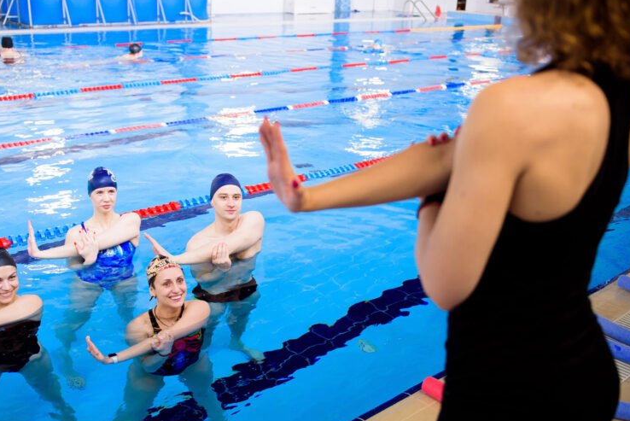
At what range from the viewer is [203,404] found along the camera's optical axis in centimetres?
322

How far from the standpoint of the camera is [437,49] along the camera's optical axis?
15930 millimetres

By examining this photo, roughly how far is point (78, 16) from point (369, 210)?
13.9 metres

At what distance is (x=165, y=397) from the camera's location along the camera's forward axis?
3300mm

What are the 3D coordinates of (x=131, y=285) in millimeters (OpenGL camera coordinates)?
(-1164, -477, -4209)

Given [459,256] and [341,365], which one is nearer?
[459,256]

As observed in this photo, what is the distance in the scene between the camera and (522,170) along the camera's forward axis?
91cm

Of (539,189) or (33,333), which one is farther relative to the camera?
(33,333)

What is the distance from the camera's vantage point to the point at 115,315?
13.3ft

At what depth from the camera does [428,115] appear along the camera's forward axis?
9.54 m

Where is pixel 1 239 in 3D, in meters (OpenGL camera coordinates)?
(-2.30, -0.21, -4.81)

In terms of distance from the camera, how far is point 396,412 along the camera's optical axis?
2.76 meters

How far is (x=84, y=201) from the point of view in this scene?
19.1 ft

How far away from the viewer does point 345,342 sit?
3.93m

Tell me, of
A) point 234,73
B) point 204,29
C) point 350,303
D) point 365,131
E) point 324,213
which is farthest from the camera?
point 204,29

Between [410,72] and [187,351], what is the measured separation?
10.6 m

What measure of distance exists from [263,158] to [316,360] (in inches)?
150

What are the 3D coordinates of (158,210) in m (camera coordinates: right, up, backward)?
(-1.31, 0.00, -5.57)

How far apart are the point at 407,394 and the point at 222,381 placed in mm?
1005

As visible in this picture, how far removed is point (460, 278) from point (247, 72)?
38.0 feet

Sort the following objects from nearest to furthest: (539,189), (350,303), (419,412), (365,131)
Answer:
(539,189)
(419,412)
(350,303)
(365,131)

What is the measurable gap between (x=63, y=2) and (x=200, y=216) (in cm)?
1339
